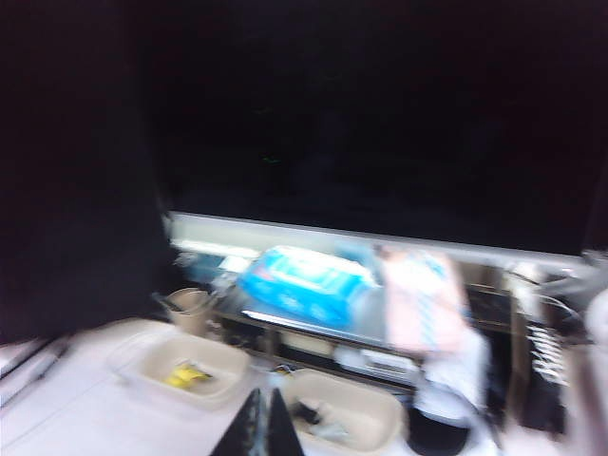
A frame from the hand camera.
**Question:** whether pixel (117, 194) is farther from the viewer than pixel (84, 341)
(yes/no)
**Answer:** no

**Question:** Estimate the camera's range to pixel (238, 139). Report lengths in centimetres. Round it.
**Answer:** The camera is separated from pixel (238, 139) by 64 cm.

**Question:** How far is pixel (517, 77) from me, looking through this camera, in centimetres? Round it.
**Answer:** In this image, the depth of pixel (517, 77) is roughly 47 cm.

